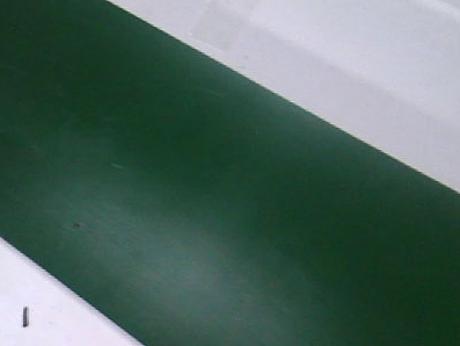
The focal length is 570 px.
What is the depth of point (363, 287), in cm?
26.8
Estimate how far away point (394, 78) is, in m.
0.373
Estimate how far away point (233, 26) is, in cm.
40.3
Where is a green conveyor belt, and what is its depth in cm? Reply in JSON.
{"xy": [342, 296], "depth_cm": 26.8}
